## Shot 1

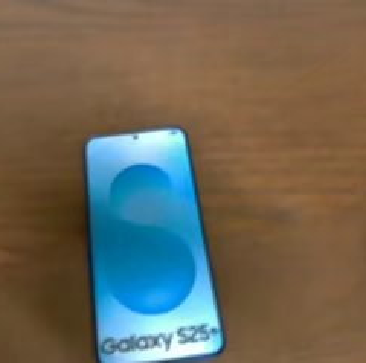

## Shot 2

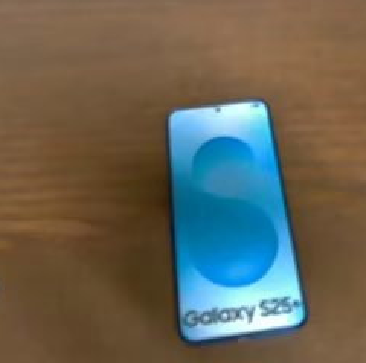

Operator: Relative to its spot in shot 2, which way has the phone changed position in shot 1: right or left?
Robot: left
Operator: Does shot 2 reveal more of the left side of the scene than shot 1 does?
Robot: yes
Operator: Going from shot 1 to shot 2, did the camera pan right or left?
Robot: left
